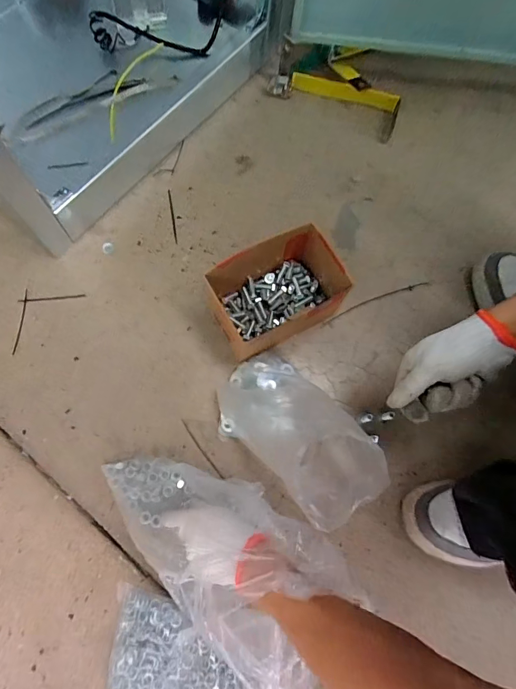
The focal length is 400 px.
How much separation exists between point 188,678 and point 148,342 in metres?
0.460

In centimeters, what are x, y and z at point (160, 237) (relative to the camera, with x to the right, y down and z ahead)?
(-17.0, -18.3, 67.7)

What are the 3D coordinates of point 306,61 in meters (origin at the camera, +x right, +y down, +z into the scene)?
(0.091, -0.553, 0.801)

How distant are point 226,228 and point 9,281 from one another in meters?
0.372

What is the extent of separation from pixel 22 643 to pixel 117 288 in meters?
0.519

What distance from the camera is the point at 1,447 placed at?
56.0 cm

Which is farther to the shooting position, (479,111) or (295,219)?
(479,111)

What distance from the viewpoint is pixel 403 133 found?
0.768 m

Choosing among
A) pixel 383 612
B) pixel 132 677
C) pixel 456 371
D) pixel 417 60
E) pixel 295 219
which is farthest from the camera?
pixel 417 60

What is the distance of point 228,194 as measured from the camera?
0.718m

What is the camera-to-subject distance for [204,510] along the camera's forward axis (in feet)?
1.659

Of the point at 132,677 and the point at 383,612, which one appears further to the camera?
the point at 383,612

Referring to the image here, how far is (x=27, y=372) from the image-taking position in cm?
59.3

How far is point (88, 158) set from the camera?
2.225 ft

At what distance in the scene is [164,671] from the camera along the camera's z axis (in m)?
0.489

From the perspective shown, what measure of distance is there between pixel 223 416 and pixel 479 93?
2.567ft

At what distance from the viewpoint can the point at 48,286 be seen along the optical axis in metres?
0.632

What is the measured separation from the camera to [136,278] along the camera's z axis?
25.79 inches

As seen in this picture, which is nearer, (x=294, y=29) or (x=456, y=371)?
(x=456, y=371)

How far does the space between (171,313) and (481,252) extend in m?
0.534

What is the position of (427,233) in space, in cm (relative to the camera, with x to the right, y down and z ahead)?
(29.0, -19.1, 71.6)

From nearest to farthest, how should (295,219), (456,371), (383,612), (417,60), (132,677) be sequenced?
(456,371), (132,677), (383,612), (295,219), (417,60)

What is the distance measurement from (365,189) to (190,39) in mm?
489
